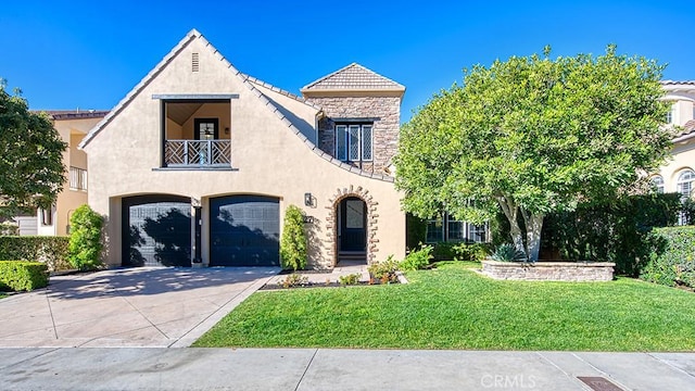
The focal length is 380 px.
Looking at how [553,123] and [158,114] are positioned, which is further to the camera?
[158,114]

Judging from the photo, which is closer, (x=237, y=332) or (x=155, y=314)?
(x=237, y=332)

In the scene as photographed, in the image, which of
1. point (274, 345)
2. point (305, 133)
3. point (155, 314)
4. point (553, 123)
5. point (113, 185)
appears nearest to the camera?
point (274, 345)

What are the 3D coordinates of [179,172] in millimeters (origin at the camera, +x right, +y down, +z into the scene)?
(-5738, -799, 13117)

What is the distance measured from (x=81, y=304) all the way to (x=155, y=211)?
5.75m

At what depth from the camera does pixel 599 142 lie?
8805mm

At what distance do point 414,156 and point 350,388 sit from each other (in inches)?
305

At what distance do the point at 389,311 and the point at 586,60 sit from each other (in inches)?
330

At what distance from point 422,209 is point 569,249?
5.57 meters

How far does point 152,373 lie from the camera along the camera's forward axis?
4.64m

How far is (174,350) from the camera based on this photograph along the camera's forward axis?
540 centimetres

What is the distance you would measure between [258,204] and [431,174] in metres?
6.11

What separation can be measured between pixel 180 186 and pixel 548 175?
11.1 meters

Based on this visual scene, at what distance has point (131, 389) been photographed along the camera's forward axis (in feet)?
13.8

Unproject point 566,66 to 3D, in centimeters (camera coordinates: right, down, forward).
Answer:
(564, -332, 988)

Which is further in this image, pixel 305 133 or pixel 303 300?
pixel 305 133

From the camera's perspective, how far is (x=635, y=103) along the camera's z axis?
916 centimetres

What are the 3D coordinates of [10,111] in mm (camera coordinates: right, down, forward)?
(-8057, -2011, 9164)

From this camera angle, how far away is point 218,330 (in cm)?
611

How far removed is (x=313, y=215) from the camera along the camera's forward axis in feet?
41.9

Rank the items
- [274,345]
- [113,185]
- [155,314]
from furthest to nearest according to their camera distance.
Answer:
1. [113,185]
2. [155,314]
3. [274,345]

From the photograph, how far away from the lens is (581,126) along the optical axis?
348 inches

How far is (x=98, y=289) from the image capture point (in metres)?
9.72
